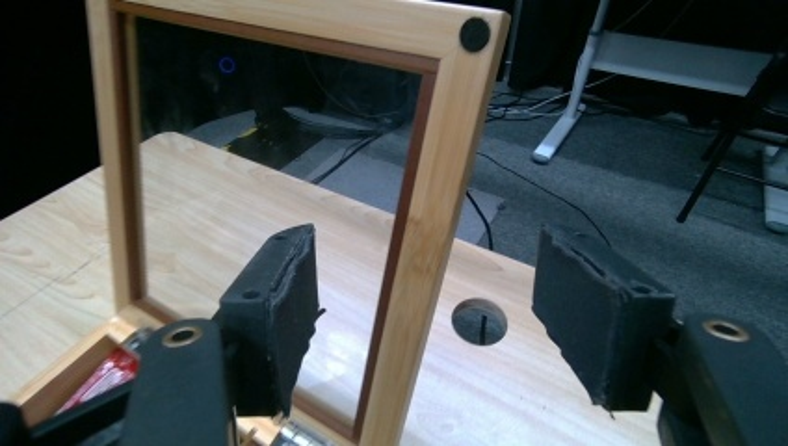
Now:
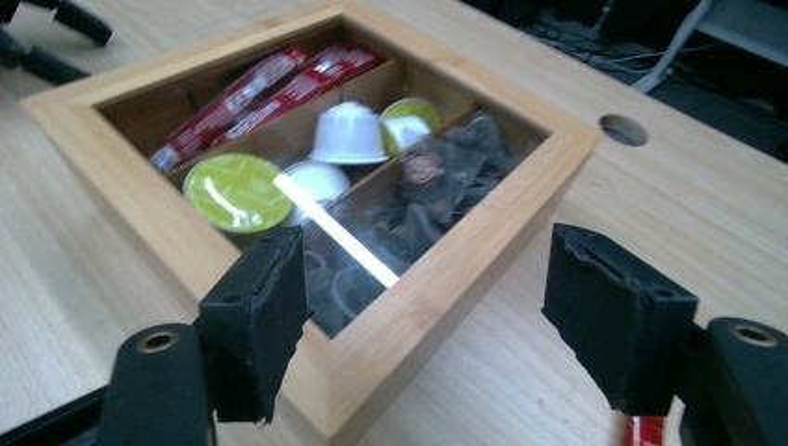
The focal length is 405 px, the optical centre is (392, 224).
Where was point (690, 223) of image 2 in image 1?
out of view
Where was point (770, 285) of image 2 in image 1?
out of view
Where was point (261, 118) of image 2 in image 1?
out of view
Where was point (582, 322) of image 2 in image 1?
on the gripper
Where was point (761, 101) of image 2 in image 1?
[672, 114]
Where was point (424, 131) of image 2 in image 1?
out of view
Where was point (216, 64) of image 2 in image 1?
out of view
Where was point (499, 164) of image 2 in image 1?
out of view
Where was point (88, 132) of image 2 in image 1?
out of view
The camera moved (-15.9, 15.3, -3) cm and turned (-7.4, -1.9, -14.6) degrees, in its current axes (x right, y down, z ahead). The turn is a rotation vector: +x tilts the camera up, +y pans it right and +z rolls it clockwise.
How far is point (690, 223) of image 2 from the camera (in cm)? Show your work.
Same point in image 1: out of view, so can't triangulate
Depth ≈ 33.2 cm
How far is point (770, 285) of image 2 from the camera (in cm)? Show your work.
Same point in image 1: out of view, so can't triangulate
Depth ≈ 30.1 cm
